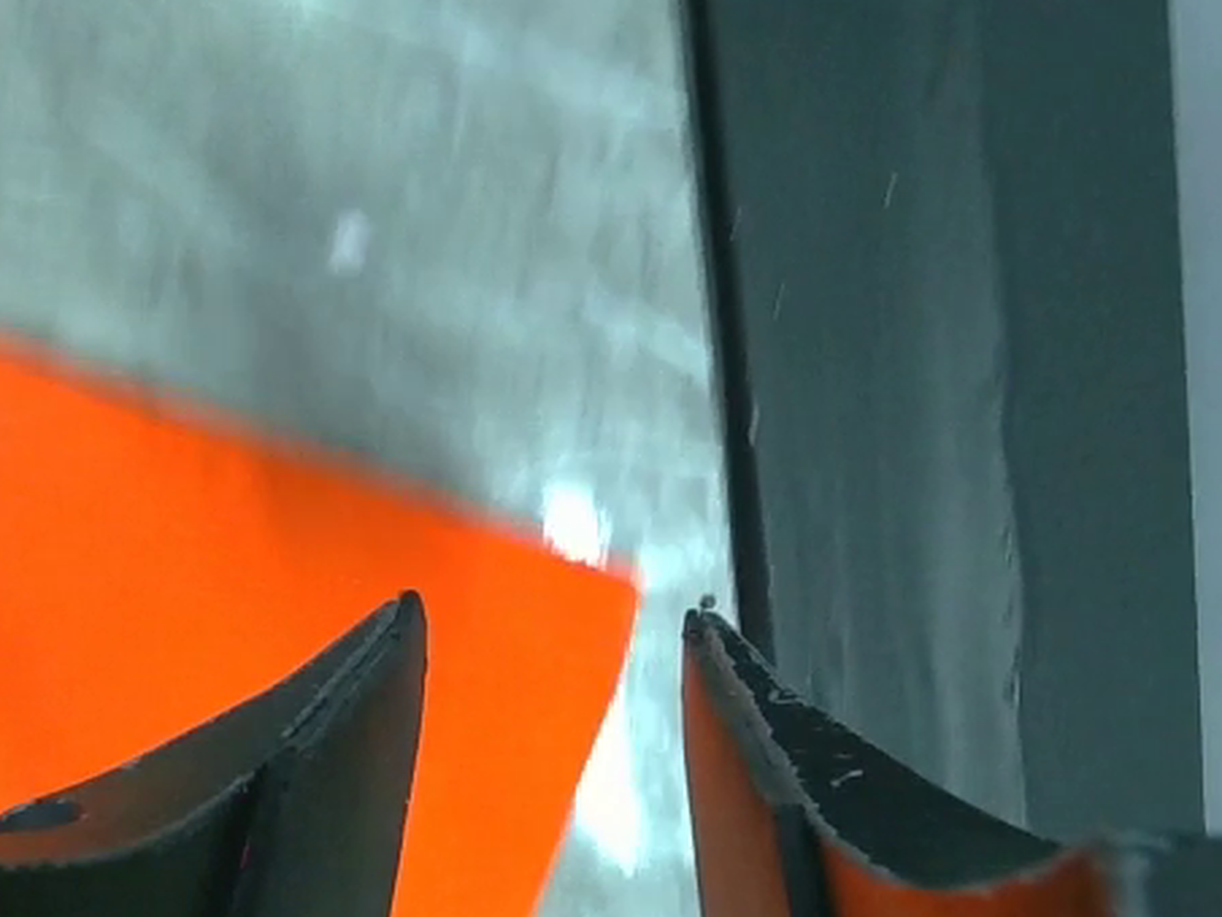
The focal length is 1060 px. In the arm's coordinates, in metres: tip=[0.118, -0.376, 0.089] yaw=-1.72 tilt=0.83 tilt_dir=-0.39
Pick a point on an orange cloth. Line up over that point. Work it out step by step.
Orange cloth: pixel (12, 574)
Spot straight below the gripper: (477, 560)
Gap right in the image ≈ -0.089 m
Gap up in the image ≈ -0.001 m
Image right, in the arm's axes = (cos(yaw), sin(yaw)) = (cos(-1.72), sin(-1.72)) = (-0.149, -0.989)
Image up, in the arm's axes = (-sin(yaw), cos(yaw)) = (0.989, -0.149)
Move = gap right × image right + gap up × image up = -0.089 × (-0.149, -0.989) + (-0.001) × (0.989, -0.149) = (0.012, 0.088) m
New position = tip + move = (0.118, -0.376) + (0.012, 0.088) = (0.130, -0.288) m
Length of the move = √(0.012² + 0.088²) = 0.089 m
Lined up before moving (within 0.02 m)? 0.089 ≥ 0.02, so no
